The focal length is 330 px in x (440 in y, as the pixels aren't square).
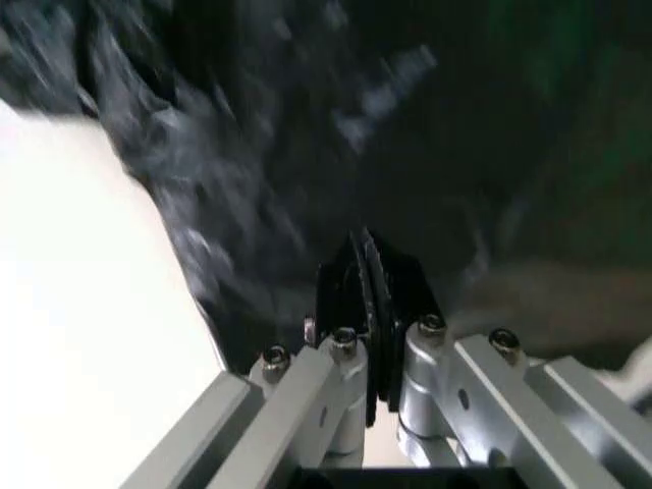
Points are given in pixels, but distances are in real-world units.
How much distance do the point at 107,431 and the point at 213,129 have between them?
33.8 centimetres

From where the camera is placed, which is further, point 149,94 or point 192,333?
point 192,333

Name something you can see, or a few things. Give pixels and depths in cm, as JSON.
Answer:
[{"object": "garbage bag", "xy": [275, 153], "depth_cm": 15.1}]

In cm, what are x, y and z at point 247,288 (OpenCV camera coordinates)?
(-4.6, 2.0, 20.3)

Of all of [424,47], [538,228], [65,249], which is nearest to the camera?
[424,47]

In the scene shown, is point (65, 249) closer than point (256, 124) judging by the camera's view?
No

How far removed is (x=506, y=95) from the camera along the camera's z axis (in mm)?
137

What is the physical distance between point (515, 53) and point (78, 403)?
0.41m

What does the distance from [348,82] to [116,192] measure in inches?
6.27

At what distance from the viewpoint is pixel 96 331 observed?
27.0cm

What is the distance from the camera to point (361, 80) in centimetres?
13.3

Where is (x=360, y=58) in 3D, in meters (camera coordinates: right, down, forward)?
(0.015, -0.055, 0.128)

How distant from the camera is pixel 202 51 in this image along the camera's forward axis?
0.425 feet

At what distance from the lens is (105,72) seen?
140mm

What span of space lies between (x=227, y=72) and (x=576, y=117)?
0.493 feet

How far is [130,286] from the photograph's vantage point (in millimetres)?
249

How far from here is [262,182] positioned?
0.523 ft

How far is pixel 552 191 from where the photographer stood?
0.490 ft
